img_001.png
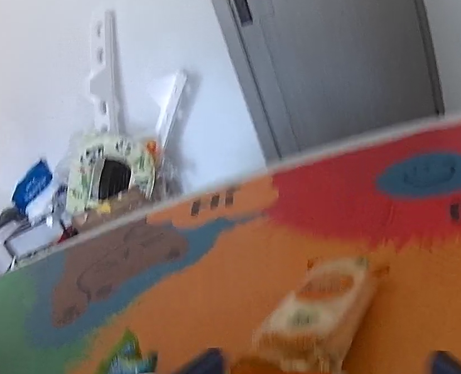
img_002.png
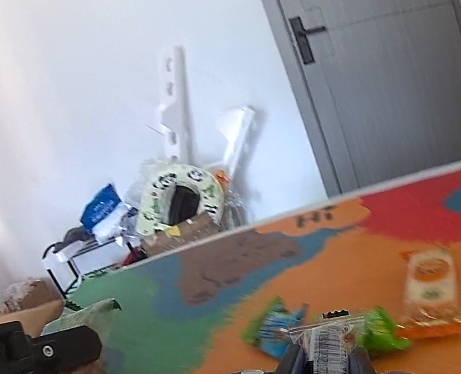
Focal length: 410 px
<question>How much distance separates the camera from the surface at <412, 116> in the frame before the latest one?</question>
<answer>Depth: 178.6 cm.</answer>
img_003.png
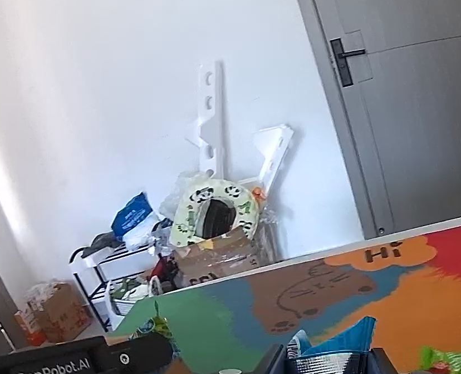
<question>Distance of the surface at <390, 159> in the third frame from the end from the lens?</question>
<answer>37.7 cm or so.</answer>
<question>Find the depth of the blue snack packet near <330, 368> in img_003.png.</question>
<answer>11.6 cm from the camera.</answer>
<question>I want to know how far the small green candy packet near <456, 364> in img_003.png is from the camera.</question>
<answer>The small green candy packet near <456, 364> in img_003.png sits about 26.3 cm away.</answer>
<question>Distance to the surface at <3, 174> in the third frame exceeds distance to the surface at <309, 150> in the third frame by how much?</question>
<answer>Estimated 51.9 cm.</answer>
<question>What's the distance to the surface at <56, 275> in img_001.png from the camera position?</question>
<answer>Somewhere near 44.1 cm.</answer>
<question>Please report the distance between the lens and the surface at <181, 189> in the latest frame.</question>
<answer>Roughly 185.1 cm from the viewpoint.</answer>
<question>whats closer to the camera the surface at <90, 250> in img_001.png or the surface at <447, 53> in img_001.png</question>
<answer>The surface at <90, 250> in img_001.png.</answer>
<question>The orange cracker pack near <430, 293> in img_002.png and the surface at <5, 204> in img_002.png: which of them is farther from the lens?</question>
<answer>The surface at <5, 204> in img_002.png is deeper.</answer>
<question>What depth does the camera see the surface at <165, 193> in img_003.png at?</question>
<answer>220.2 cm or so.</answer>
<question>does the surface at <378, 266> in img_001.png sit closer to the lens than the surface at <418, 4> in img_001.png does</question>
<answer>yep</answer>
